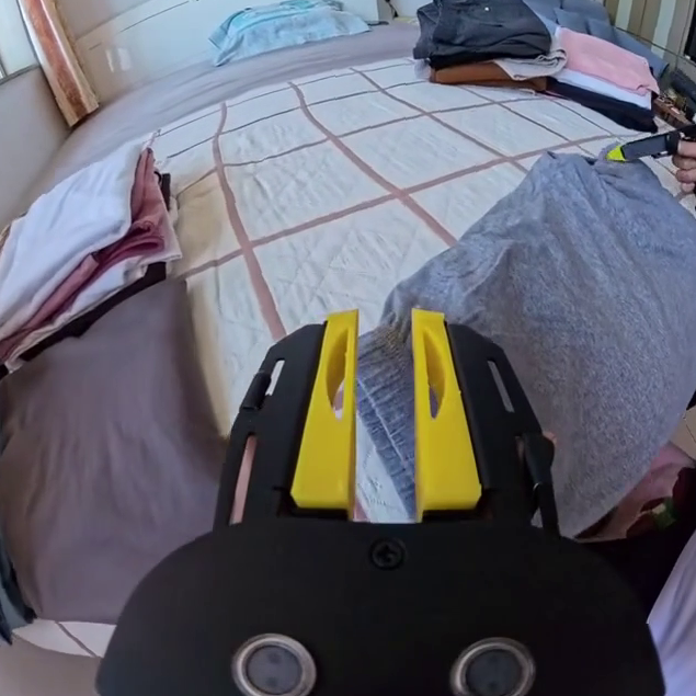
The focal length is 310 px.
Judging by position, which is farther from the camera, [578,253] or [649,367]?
[578,253]

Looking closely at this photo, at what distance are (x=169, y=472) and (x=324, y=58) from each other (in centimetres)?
139.4

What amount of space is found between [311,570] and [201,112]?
111.3cm

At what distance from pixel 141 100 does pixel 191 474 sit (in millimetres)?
1894

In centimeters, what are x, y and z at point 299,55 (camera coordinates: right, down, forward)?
(-24.9, -127.7, 96.9)

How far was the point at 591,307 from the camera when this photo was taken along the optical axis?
0.248 m

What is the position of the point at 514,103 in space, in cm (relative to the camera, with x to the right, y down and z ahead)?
(41.1, -60.9, 54.3)

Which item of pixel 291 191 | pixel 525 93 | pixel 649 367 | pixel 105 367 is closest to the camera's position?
pixel 649 367

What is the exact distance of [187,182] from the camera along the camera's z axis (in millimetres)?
495

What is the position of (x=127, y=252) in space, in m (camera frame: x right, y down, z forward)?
(-0.274, -0.110, 0.315)

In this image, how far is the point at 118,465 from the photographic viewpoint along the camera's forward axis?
9.26 inches

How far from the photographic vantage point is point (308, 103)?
0.613 metres

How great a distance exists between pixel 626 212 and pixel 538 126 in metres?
0.350

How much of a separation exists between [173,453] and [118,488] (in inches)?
3.00

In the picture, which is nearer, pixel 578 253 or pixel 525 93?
pixel 578 253

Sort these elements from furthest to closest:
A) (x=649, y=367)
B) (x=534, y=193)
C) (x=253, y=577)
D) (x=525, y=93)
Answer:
(x=525, y=93), (x=534, y=193), (x=649, y=367), (x=253, y=577)

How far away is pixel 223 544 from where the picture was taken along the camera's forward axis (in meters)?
0.052

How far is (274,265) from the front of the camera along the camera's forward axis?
0.354m

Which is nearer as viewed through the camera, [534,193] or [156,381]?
[156,381]

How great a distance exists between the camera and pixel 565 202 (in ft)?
1.028

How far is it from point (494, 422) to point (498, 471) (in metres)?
0.015

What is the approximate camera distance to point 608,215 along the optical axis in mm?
296

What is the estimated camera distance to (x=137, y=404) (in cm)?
25.4
